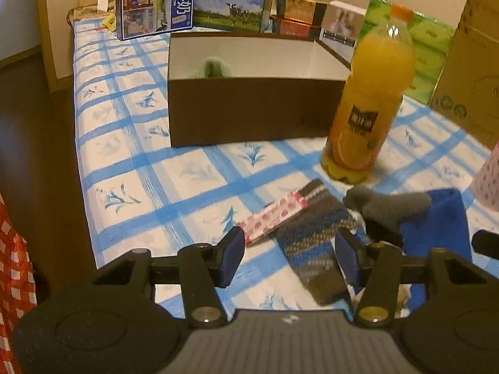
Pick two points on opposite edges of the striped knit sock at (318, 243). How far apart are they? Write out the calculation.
Real size ~ 9.2 cm
Edges: (289, 264), (354, 220)
Apparent size = sqrt((354 - 289)**2 + (264 - 220)**2) = 78 px
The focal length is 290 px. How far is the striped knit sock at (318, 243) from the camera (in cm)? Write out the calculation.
Depth = focal length * real size / apparent size = 290 * 9.2 / 78 = 34.2 cm
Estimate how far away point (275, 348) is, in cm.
4.8
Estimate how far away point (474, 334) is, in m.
0.043
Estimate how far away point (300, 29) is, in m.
0.915
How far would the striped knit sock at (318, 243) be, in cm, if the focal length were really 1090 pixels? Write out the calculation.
Depth = focal length * real size / apparent size = 1090 * 9.2 / 78 = 128.6 cm
